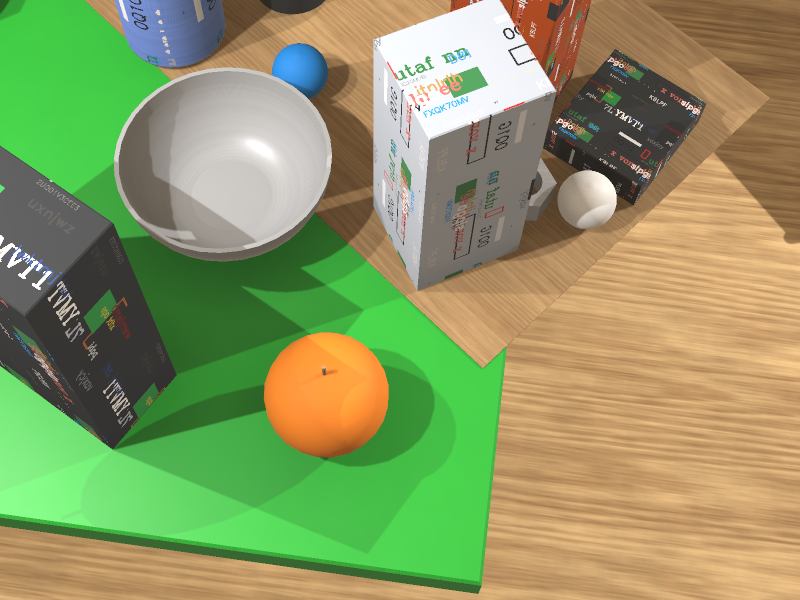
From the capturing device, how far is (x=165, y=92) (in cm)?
78.5

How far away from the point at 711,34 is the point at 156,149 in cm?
126.7

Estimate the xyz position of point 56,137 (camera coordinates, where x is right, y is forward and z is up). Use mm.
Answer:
(-244, 828, 116)

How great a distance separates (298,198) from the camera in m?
0.796

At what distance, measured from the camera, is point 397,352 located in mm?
764

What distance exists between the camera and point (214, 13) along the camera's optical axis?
0.829 m

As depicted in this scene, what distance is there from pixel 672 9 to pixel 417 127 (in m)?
1.351

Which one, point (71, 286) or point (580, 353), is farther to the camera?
point (580, 353)

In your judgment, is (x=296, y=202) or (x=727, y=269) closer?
(x=296, y=202)

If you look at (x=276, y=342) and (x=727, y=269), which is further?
(x=727, y=269)

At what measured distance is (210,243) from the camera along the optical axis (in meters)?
0.785

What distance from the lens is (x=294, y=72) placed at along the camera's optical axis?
812 mm

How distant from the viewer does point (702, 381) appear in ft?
5.202

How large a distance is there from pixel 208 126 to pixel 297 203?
0.087 m

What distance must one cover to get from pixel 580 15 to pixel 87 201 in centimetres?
35.9

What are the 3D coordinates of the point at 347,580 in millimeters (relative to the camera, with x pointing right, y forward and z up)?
(-66, 1462, -352)

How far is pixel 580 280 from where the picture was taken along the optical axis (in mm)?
1647
